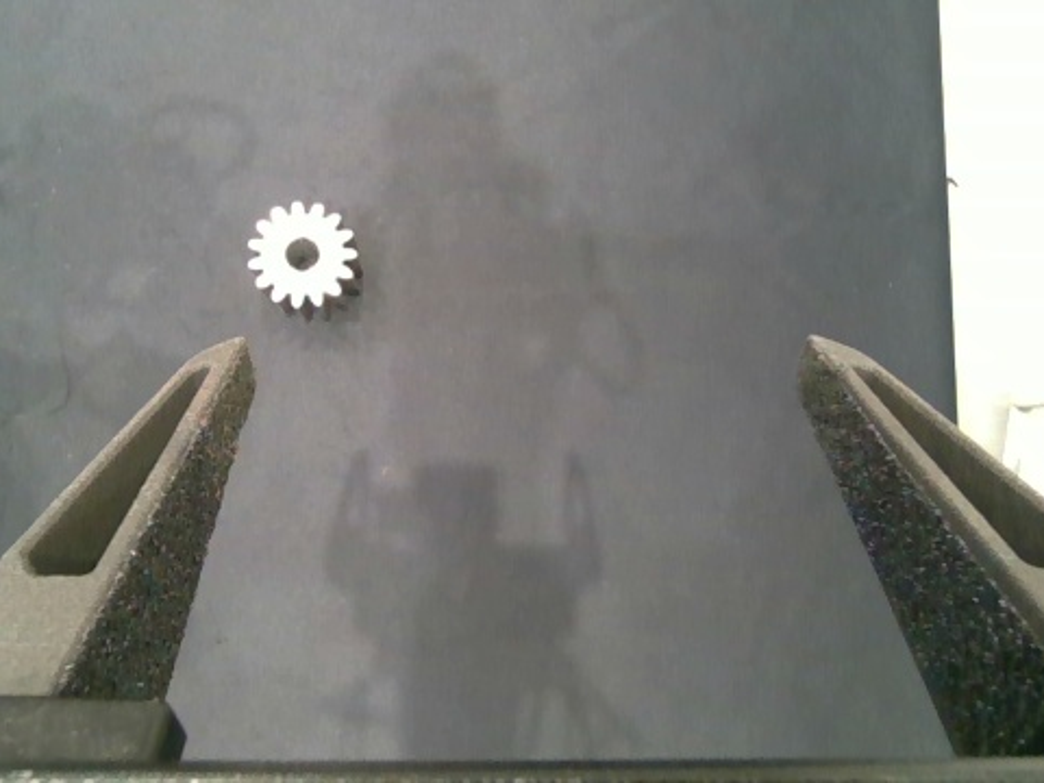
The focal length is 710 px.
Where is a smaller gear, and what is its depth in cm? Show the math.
Location: (303, 264)
Edge pixels: (285, 210), (322, 308)
Size in pixels = √((322 − 285)² + (308 − 210)²) = 105 px
True size ≈ 4.9 cm
Distance from the camera = focal length × true size / size in pixels = 710 × 4.9 / 105 = 33.1 cm
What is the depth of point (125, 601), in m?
0.078
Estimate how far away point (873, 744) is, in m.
0.356
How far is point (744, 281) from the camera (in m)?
0.371
